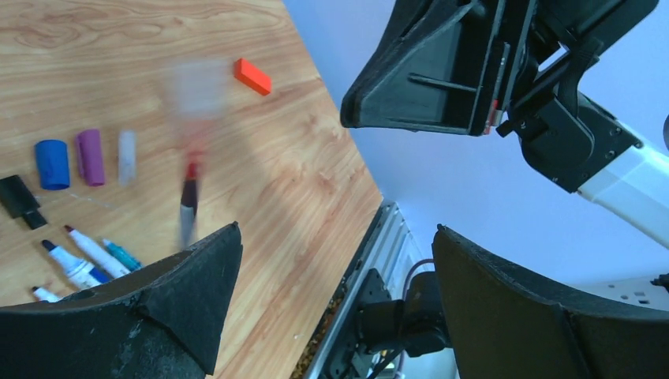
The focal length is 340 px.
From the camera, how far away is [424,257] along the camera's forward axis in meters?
0.77

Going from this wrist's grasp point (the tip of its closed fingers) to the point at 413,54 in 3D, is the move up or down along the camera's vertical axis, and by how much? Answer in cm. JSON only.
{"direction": "up", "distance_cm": 7.9}

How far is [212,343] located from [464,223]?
2.166 ft

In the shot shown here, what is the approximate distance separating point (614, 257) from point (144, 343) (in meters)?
0.79

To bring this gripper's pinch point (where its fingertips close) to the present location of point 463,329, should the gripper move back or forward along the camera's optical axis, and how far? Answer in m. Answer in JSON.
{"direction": "back", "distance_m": 0.037}

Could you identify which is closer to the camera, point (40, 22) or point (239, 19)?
point (40, 22)

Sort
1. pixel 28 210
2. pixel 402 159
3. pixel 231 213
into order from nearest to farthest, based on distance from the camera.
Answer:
pixel 28 210, pixel 231 213, pixel 402 159

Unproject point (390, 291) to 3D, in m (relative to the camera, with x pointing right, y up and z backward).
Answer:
(0.085, -0.168, -0.578)

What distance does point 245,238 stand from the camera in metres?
0.35

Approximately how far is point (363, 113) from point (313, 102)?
43.9 cm

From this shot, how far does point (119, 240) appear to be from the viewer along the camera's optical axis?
0.25m

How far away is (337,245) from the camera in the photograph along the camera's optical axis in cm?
49.4

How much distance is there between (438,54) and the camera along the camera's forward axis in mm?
165

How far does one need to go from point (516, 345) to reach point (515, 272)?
22 mm

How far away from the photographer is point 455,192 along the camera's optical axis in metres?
0.68

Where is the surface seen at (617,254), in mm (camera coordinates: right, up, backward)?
(513, -115, -626)

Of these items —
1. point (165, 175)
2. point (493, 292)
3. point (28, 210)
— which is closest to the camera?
point (493, 292)

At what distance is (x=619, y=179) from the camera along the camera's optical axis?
0.847ft

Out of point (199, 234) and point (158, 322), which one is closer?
point (158, 322)

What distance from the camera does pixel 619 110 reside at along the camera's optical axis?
514mm

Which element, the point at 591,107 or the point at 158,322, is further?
the point at 591,107

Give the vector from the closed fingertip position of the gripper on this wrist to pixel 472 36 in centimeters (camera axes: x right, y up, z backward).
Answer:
(6.9, 9.8, -2.5)

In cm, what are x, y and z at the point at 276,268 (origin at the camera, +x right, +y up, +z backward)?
(-7.1, -8.4, -37.7)

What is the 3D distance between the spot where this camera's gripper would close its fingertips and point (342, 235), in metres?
0.37

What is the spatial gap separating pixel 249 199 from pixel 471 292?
1.002ft

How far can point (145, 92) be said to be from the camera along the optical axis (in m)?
0.30

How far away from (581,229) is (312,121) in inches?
21.01
